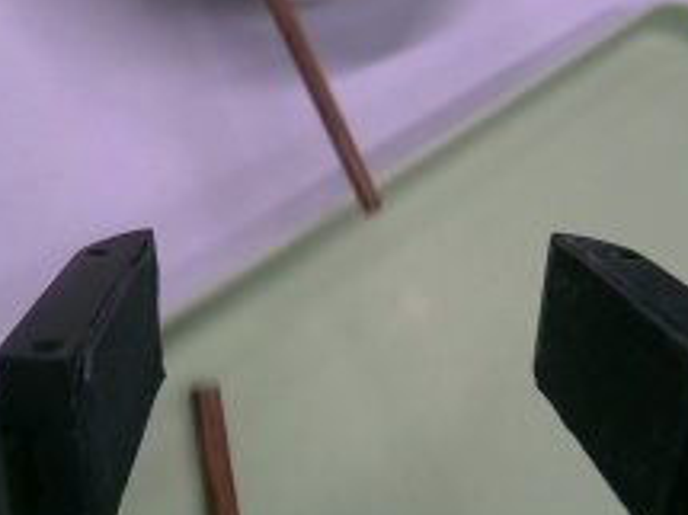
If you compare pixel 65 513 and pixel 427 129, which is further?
pixel 427 129

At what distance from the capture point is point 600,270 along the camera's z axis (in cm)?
9.3

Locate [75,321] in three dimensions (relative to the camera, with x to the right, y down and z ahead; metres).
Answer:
(-0.030, 0.007, 0.075)

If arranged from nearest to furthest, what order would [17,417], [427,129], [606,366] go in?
1. [17,417]
2. [606,366]
3. [427,129]

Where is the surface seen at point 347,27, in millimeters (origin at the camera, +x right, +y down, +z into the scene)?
(0, -74, 227)

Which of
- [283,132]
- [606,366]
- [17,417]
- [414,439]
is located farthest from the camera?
[283,132]

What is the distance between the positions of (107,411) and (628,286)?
64mm

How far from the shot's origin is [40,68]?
0.587 ft

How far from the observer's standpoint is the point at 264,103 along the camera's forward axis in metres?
0.20

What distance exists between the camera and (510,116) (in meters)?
0.23

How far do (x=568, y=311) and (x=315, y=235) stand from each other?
0.09 metres

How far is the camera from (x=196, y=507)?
0.490 feet

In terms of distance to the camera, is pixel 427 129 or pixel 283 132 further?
pixel 427 129

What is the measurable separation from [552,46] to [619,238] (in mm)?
77

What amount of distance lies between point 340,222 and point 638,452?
0.12 meters

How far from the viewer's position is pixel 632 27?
10.53 inches

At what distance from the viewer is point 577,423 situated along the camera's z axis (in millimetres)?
97

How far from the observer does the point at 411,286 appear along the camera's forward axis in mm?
194

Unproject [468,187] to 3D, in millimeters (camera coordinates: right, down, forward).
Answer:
(37, -21, 216)

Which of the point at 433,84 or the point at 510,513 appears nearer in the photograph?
the point at 510,513

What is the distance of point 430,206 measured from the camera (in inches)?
8.14

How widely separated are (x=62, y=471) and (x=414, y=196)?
0.491ft

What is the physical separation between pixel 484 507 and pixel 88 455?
0.13 metres
